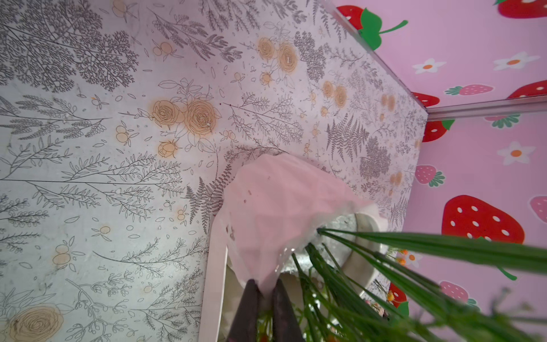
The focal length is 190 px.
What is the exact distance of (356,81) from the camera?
40.4 centimetres

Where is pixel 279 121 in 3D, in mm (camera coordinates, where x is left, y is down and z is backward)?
(-21, -85, -312)

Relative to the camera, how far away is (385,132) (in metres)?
0.50

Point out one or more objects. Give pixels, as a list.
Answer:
- held pot (275, 206)

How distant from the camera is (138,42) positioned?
20.1 centimetres

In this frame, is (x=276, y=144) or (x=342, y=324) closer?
(x=342, y=324)

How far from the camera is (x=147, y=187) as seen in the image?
22.5cm

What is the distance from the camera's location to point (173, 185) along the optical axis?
0.24 m

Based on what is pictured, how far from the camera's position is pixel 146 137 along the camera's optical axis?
0.713 feet

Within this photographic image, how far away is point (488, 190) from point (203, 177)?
2.553 ft

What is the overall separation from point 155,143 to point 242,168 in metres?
0.11

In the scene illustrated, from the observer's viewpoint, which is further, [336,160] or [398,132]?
[398,132]

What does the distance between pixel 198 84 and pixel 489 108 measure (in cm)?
79.8

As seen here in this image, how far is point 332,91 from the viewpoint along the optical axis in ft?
1.21

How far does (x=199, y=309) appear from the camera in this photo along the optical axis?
0.28 metres

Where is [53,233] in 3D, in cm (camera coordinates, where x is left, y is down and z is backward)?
(21.0, 5.1, -18.7)

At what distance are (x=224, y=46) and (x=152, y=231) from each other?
23.8cm

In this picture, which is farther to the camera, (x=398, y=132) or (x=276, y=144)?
(x=398, y=132)
